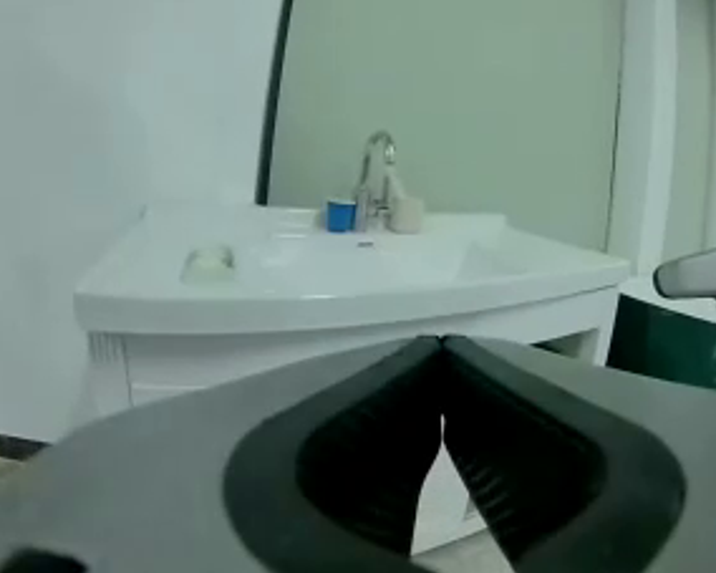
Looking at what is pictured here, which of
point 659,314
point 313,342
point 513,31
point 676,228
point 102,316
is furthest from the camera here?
point 676,228

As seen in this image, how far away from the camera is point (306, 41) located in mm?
940

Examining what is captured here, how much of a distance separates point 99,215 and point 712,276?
3.574 ft

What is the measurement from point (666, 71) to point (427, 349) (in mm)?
2002

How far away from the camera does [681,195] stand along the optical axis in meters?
1.652

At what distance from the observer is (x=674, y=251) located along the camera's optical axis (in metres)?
1.754

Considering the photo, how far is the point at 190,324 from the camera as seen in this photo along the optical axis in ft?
1.602

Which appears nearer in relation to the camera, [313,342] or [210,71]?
[313,342]

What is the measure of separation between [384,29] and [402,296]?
2.933 feet

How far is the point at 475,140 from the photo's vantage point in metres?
1.197

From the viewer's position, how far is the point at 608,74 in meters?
1.292

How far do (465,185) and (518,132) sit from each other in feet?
1.014

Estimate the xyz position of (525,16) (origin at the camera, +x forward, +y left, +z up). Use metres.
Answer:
(1.084, -0.618, 0.995)

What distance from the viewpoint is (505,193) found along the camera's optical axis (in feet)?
4.292

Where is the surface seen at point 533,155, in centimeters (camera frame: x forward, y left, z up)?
(129.5, -67.1, 47.9)

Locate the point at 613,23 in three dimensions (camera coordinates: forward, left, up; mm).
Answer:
(1213, -1188, 1165)

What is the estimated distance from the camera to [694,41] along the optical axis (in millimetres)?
1359

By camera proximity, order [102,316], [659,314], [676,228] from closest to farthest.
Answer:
[102,316]
[659,314]
[676,228]

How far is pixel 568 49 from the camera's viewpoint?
1186 mm

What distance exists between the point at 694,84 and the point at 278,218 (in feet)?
7.852

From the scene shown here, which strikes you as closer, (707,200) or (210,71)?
(210,71)

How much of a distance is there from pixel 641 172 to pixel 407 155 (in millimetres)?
1146

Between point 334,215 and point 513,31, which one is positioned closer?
point 334,215
